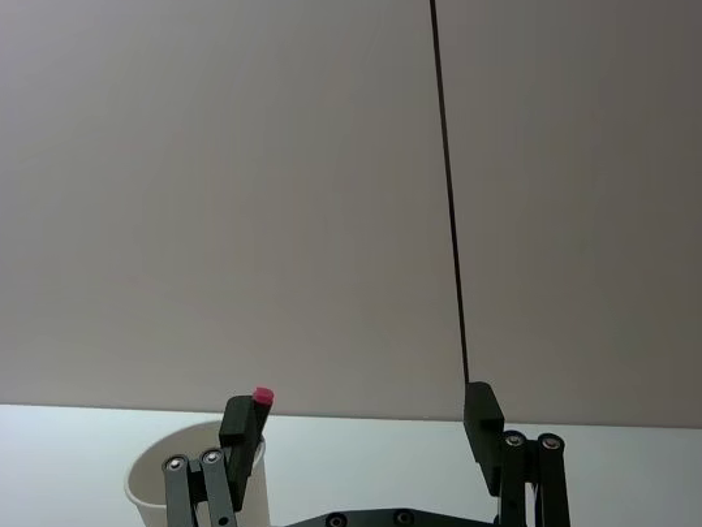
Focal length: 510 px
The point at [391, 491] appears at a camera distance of 51 centimetres.
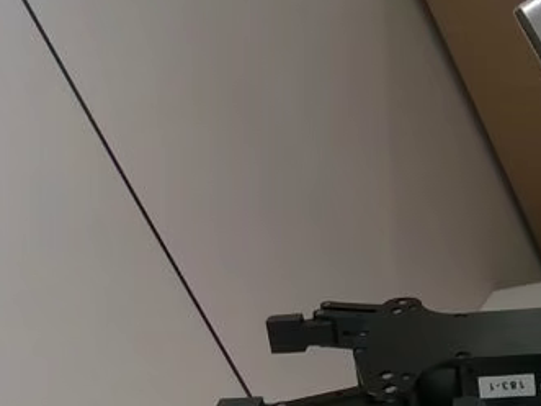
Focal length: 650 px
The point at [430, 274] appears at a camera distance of 88 centimetres.
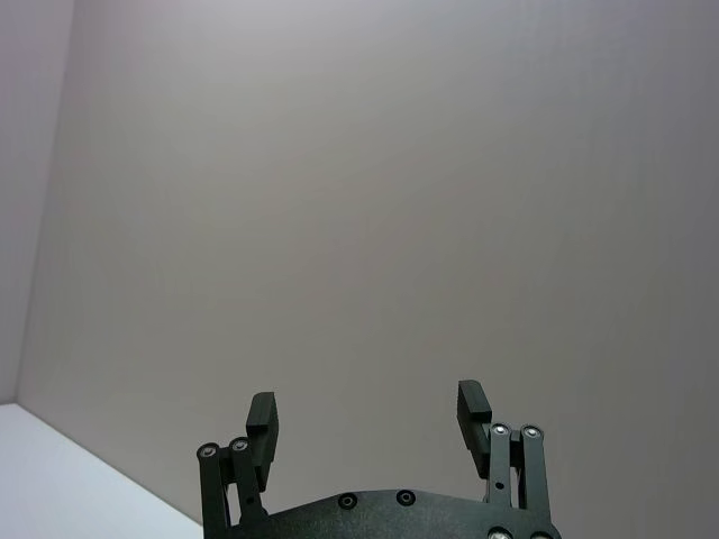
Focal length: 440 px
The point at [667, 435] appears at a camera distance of 34 centimetres.
